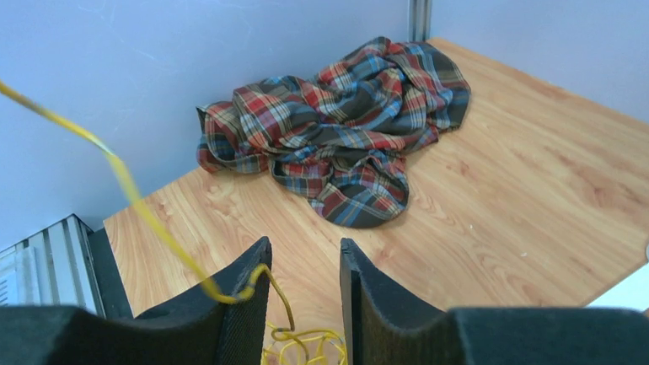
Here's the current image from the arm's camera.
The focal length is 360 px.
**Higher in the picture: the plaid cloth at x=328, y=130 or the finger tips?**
The plaid cloth at x=328, y=130

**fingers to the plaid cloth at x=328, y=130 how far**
Roughly 356 millimeters

